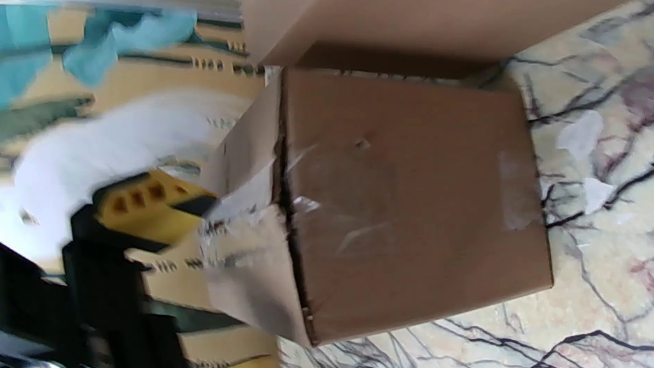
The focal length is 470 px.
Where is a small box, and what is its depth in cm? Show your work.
Pixel: (378, 205)
Endpoints: (347, 75), (387, 329)
Size in pixels = √((387 - 347)² + (329 - 75)²) = 257 px
Physical size ≈ 12.6 cm
Distance from the camera = focal length × physical size / size in pixels = 470 × 12.6 / 257 = 23.0 cm
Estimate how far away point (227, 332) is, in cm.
74.2
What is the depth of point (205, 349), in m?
0.715
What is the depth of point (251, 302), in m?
0.258
